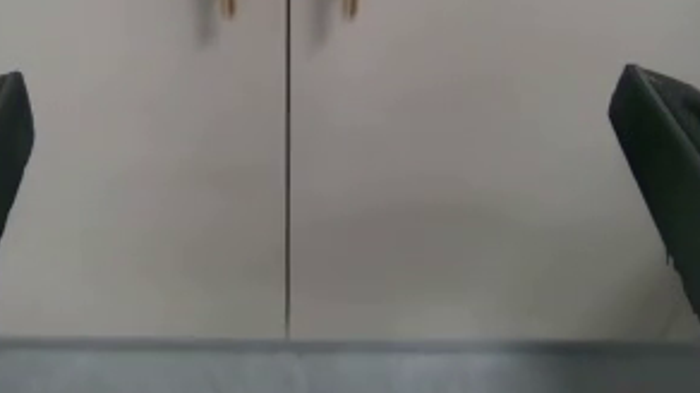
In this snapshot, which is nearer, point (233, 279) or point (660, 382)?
point (233, 279)

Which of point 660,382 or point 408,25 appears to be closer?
point 408,25

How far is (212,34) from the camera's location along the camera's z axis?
20.81 inches

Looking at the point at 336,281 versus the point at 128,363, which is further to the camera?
the point at 128,363

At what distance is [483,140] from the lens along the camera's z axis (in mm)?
633

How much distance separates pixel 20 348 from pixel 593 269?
2.108 feet

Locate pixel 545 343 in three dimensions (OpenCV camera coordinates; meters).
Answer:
(0.227, 0.172, 0.972)

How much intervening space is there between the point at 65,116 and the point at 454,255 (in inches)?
14.71

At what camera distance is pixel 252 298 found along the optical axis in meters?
0.774

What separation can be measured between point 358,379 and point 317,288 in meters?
0.200

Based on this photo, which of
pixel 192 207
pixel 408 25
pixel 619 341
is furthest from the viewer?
pixel 619 341

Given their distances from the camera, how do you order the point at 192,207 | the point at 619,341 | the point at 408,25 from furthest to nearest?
the point at 619,341 → the point at 192,207 → the point at 408,25

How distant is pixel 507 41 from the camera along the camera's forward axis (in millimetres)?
559

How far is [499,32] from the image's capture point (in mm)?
551

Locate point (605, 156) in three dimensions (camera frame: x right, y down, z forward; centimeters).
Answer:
(20.4, -3.4, 65.8)

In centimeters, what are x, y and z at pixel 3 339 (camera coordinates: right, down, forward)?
(-35.6, 14.7, 78.6)

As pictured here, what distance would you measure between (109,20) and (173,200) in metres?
0.190

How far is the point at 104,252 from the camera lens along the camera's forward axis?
0.700 metres

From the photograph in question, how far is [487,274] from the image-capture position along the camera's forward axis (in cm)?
77.7

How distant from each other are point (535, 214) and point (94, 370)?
53.1cm

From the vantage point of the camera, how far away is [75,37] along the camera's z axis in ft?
1.699

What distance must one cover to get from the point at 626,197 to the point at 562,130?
0.365ft

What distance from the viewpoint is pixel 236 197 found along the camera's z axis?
66.0 cm
